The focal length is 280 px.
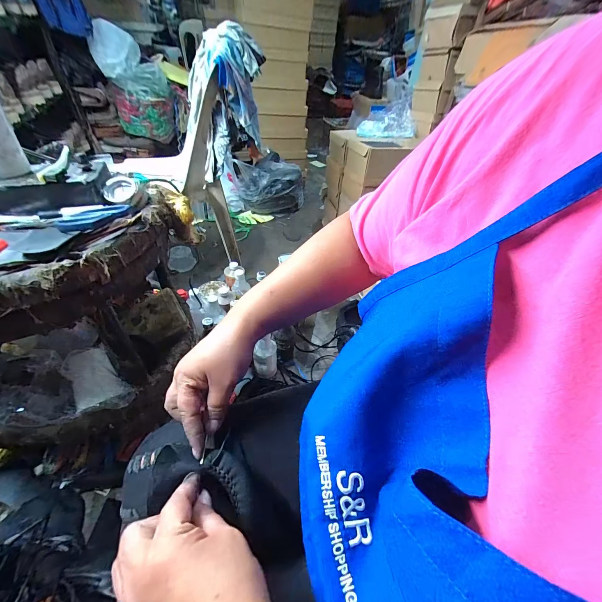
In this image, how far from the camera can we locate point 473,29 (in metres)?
0.893

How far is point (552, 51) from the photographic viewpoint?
0.157 meters

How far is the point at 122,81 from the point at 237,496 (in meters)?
1.763

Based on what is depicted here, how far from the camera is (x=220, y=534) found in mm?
199

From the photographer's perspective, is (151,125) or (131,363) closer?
(131,363)

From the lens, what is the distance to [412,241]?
219 mm

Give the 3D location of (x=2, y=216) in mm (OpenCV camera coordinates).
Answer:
(-422, -120, 398)

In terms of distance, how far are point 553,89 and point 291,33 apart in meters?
1.833

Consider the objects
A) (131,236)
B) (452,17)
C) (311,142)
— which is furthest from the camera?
(311,142)

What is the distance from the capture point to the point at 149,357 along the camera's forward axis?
53.2cm

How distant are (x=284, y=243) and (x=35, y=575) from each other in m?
1.299

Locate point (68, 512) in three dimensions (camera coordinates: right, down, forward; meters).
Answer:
(-0.492, 0.447, 0.596)

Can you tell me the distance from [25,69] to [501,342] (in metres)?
1.609

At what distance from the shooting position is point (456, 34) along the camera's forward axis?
903mm

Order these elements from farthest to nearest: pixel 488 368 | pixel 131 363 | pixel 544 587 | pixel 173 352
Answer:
pixel 173 352, pixel 131 363, pixel 488 368, pixel 544 587

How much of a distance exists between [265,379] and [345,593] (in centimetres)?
69.7

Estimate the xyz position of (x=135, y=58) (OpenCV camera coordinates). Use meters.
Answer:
(-0.779, -1.143, 1.326)

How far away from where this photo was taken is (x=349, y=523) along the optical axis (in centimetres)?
16.9

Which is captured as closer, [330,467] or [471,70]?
[330,467]

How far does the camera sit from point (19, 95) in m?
1.026

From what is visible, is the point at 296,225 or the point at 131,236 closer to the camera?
the point at 131,236

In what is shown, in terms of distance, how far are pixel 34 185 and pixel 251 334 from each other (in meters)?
0.386

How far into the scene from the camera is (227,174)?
161.7 cm
